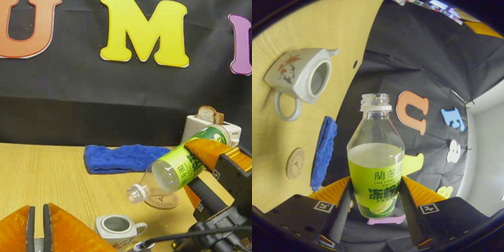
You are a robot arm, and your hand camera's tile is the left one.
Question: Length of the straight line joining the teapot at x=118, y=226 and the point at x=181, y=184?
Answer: ~10.8 cm

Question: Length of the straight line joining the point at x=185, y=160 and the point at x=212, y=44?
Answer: ~71.6 cm

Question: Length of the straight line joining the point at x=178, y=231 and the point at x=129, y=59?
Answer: ~60.3 cm

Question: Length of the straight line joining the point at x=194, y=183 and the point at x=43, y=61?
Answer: ~61.1 cm

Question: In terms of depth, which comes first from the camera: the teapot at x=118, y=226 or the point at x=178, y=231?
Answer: The teapot at x=118, y=226

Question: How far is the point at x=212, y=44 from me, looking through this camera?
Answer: ~79.2 cm

